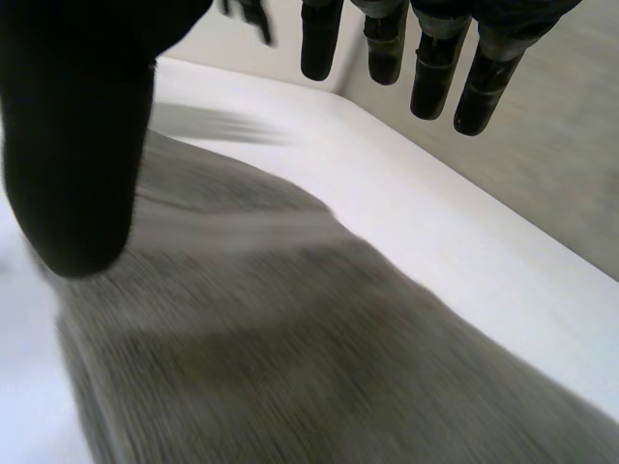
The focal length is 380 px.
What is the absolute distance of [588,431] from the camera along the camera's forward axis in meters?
0.272

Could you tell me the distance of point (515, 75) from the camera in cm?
61.4

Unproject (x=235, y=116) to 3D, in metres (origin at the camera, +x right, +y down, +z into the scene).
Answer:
(-0.102, -0.162, 0.549)

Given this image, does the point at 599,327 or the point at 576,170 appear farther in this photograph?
the point at 576,170

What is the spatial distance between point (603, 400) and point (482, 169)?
44.1cm

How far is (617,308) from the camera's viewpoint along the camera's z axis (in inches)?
17.91

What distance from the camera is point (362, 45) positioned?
868 millimetres

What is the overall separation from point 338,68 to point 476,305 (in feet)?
2.293

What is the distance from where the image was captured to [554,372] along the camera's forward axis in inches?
12.35

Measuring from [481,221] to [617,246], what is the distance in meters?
0.189

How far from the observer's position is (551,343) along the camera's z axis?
0.347 metres

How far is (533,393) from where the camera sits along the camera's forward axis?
28.3 cm

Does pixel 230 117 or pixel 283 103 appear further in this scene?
pixel 283 103

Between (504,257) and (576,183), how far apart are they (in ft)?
0.687

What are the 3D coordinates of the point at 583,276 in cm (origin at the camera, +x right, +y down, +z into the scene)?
(36.6, 6.4, 49.8)

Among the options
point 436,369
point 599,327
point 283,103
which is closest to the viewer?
point 436,369

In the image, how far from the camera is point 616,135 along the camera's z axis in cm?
51.9

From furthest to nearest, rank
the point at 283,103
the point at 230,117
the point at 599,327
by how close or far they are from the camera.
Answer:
the point at 283,103
the point at 230,117
the point at 599,327

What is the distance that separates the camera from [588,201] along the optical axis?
549 mm

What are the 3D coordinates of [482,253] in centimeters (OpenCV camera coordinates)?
(20.9, 3.0, 45.2)

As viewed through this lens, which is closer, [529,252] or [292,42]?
[529,252]

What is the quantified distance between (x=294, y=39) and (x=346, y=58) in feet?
0.517

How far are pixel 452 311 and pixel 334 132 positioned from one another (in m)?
0.401
